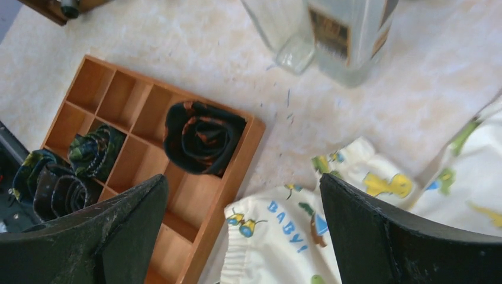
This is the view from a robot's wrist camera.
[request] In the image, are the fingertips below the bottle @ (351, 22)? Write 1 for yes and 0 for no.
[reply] 1
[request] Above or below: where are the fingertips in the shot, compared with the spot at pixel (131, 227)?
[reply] above
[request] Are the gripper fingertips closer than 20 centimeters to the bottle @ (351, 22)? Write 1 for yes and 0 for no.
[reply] 1
